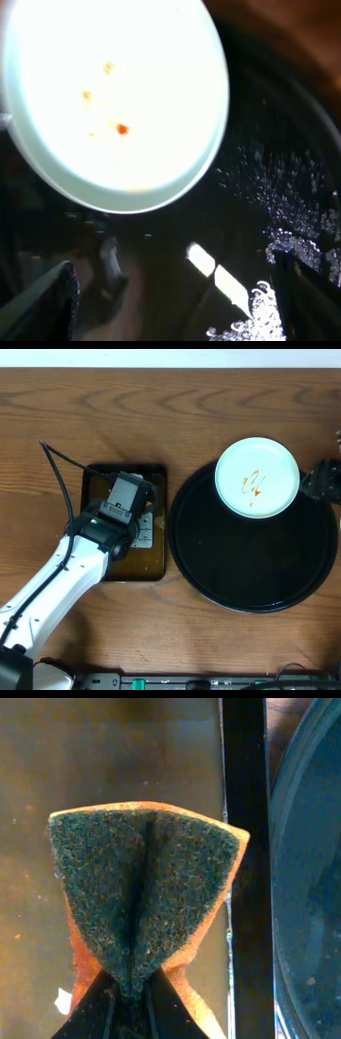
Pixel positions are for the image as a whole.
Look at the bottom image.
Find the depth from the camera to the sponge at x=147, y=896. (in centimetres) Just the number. 8.7
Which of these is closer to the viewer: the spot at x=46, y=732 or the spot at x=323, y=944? spot at x=46, y=732
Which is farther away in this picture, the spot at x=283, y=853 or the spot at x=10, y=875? spot at x=283, y=853
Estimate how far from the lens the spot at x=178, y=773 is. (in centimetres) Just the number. 17.4
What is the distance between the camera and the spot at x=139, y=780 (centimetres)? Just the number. 17.1
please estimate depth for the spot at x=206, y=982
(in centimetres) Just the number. 17.8
